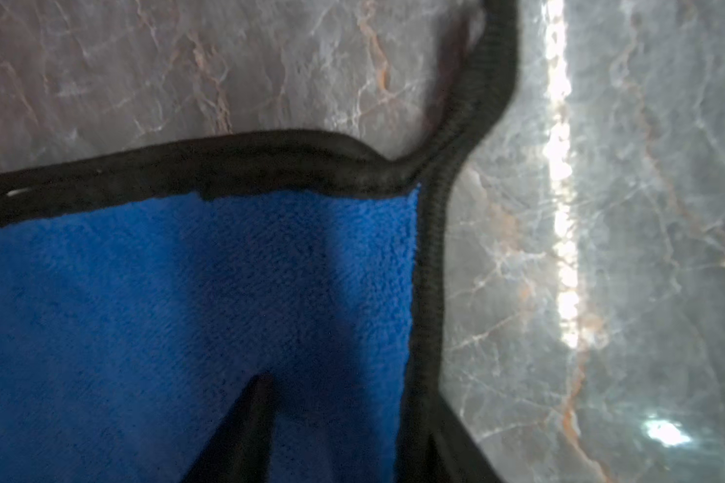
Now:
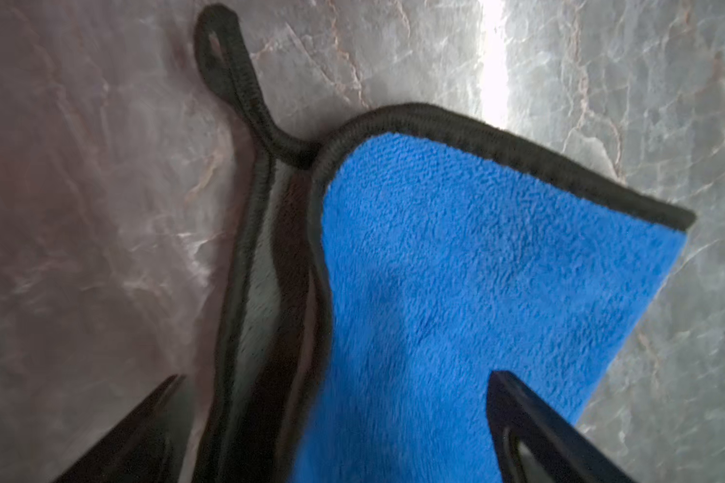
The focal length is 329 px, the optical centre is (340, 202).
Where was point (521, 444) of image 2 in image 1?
on the gripper
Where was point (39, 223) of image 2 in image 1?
out of view
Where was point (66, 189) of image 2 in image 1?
out of view
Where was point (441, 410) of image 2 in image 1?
out of view
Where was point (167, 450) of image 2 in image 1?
on the gripper
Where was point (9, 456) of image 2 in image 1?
out of view
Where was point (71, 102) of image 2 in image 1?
out of view
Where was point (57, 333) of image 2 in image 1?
out of view
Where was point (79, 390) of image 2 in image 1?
out of view
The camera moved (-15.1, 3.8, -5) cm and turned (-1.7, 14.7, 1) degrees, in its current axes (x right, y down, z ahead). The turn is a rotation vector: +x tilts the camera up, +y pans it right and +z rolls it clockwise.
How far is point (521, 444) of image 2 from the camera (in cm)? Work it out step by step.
Same point in image 1: it moves with the camera, so can't triangulate
Depth ~ 8.0 cm
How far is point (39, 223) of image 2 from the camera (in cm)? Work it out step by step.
Same point in image 1: out of view, so can't triangulate
Depth ~ 13.5 cm
